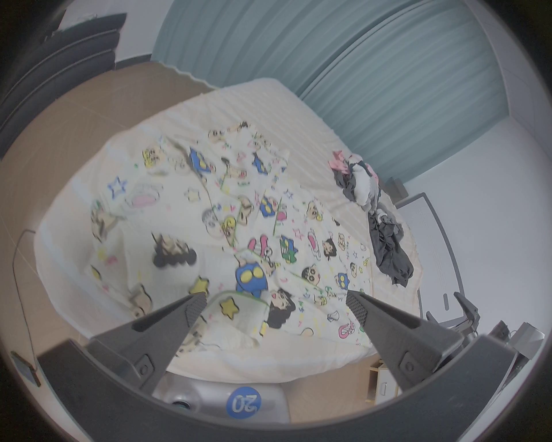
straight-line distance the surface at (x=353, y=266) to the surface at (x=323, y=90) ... 1.454 meters
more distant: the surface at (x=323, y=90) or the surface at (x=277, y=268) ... The surface at (x=323, y=90)
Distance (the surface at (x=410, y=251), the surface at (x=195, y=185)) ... 1.478 meters
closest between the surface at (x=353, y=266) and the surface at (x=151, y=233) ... The surface at (x=151, y=233)
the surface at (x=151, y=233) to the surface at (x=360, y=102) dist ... 1.697 meters
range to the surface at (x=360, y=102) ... 1.030 meters
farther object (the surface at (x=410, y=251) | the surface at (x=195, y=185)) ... The surface at (x=410, y=251)
